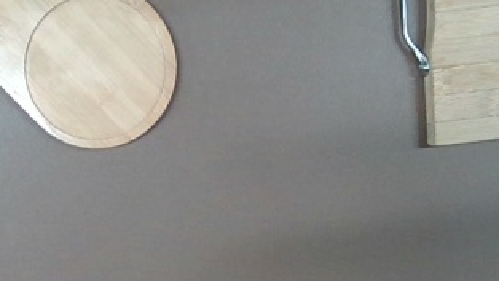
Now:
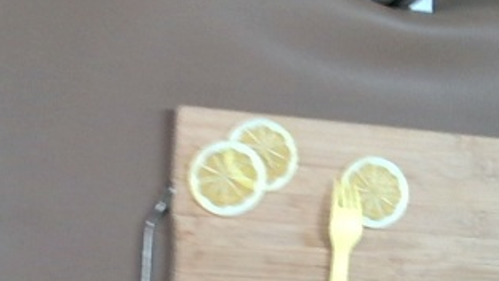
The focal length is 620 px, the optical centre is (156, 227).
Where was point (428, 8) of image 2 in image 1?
out of view
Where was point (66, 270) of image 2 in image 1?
[329, 31]
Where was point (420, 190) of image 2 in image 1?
out of view
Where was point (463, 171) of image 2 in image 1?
out of view
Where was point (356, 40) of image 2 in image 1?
out of view
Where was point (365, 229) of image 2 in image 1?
out of view
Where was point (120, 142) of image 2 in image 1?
out of view
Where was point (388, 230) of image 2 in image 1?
out of view
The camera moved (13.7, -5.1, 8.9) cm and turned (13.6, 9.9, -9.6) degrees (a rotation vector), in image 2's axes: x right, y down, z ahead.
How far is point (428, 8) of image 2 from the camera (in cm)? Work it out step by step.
Same point in image 1: out of view, so can't triangulate
Estimated depth ≈ 52.3 cm
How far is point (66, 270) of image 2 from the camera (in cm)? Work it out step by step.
Same point in image 1: (329, 31)
Lens distortion: small
With the camera's turn undone = (329, 31) rotated by (-13.6, -9.9, 9.6) degrees = (229, 208)
Shift in x = 229 - 66 = 163 px
Pixels from centre = 229 - 156 = 73 px
Depth = (focal length * move right - pixels from centre * move ahead) / shift = (620 * 13.7 - 73 * 8.9) / 163 = (8494 - 649.7) / 163 = 7844.3 / 163 = 48.1 cm
